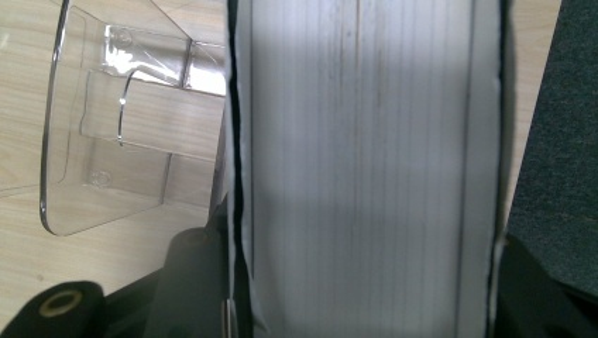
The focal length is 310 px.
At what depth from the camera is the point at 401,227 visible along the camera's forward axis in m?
0.062

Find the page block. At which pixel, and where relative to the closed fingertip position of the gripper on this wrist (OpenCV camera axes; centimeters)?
[367,162], offset (0.5, -0.8, -5.1)

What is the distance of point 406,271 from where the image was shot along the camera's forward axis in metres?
0.063

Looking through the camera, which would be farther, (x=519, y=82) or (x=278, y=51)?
(x=519, y=82)

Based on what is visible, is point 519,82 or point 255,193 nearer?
point 255,193

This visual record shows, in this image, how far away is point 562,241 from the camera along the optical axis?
93.0 cm

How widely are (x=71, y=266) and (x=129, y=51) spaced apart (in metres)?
0.201

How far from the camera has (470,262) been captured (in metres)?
0.061

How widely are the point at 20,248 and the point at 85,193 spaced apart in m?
0.085

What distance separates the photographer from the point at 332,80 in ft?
0.199

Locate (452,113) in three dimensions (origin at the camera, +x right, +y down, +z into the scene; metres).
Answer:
(0.030, -0.011, 0.059)

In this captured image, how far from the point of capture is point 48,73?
0.866 ft

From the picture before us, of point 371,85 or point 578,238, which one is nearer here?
point 371,85

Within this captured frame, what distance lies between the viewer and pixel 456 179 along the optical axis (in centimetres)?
6.0

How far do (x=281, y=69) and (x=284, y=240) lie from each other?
0.035 m

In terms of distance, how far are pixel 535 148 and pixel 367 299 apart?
1.109 metres

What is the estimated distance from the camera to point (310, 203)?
0.064 metres

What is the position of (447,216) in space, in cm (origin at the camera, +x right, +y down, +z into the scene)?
(3.0, 0.9, 6.1)
